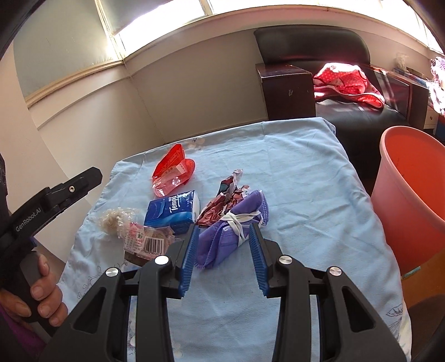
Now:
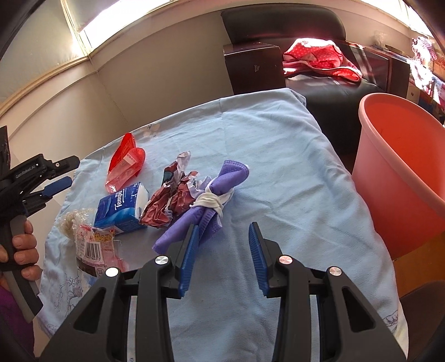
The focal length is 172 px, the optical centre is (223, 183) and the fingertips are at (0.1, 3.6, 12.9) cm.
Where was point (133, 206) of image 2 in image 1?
[190, 210]
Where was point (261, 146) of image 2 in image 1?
[300, 169]
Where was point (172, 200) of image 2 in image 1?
[227, 207]
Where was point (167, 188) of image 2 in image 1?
[223, 197]
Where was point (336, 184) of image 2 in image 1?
[358, 204]
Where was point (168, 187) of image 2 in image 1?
[224, 196]
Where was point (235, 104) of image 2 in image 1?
[276, 129]
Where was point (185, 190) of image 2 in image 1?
[240, 199]
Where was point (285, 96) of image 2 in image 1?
[319, 125]
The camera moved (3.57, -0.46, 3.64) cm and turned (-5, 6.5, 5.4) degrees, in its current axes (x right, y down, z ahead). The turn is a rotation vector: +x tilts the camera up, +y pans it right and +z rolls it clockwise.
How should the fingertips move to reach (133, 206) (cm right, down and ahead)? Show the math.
Match in image 1: (190, 210)
Lens distortion: too large to triangulate
Depth ≈ 16.5 cm
Right of the camera ≈ -9.6 cm
Down from the camera ≈ 2.4 cm
Offset = (right, down, depth) − fingertips = (-9.6, 2.4, 16.5) − (0.1, 3.6, 12.9) = (-9.7, -1.2, 3.6) cm
Between the fingers? no
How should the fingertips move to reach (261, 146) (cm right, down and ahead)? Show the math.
Match in image 1: (300, 169)
Lens distortion: too large to triangulate
Depth ≈ 20.4 cm
Right of the camera ≈ 4.7 cm
Down from the camera ≈ -4.6 cm
Offset = (right, down, depth) − fingertips = (4.7, -4.6, 20.4) − (0.1, 3.6, 12.9) = (4.6, -8.2, 7.5) cm
Between the fingers? no
